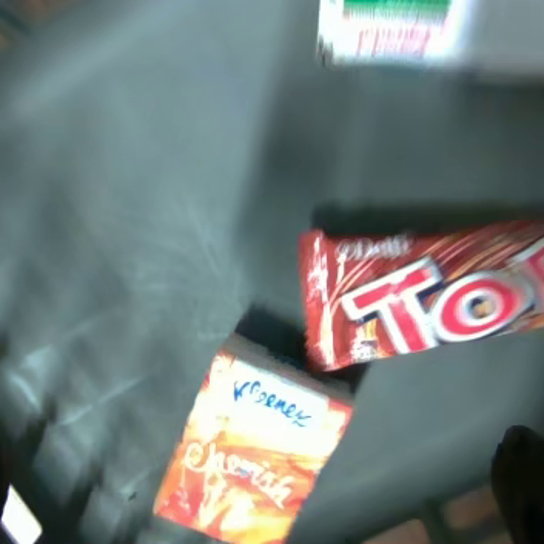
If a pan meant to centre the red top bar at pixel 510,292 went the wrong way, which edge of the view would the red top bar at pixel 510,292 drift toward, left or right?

right

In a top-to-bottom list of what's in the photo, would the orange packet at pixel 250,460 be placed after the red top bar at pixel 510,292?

yes

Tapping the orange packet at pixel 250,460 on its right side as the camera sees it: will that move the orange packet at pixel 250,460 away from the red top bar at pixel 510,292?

yes

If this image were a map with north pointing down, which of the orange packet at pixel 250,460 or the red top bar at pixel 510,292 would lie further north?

the orange packet

